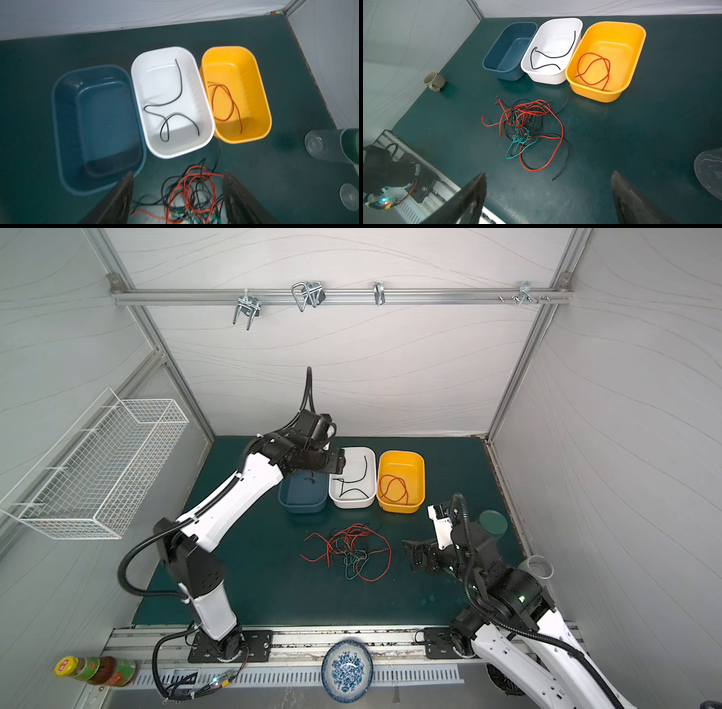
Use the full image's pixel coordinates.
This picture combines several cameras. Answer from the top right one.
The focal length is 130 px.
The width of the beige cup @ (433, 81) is 8.3 centimeters.
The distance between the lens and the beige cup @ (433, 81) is 53.0 centimeters.
